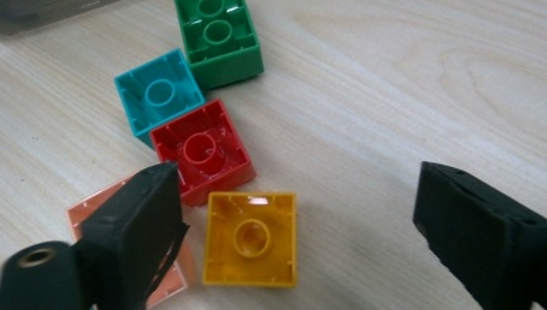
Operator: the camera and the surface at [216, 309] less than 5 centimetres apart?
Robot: no
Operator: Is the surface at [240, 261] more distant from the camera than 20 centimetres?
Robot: no
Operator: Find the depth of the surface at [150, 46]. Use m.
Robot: Its depth is about 0.166 metres.
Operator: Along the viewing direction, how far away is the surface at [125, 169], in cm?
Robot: The surface at [125, 169] sits about 14.4 centimetres away.
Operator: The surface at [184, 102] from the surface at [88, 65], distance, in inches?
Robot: Roughly 2.9 inches.
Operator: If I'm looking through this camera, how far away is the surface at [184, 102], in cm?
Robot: Depth: 13.4 centimetres.
